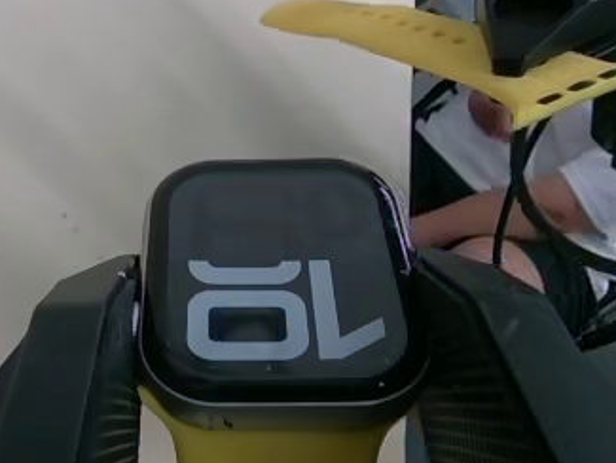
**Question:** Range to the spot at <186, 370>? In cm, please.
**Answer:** Around 8.1 cm.

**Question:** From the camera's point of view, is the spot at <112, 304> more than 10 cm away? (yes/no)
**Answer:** No

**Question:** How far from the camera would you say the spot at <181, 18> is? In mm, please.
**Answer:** I'd estimate 331 mm.

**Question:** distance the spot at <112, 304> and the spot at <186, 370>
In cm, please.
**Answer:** roughly 1.1 cm

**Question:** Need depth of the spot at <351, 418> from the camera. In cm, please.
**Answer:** That's 8.3 cm.

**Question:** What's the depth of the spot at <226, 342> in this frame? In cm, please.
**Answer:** 8.4 cm.

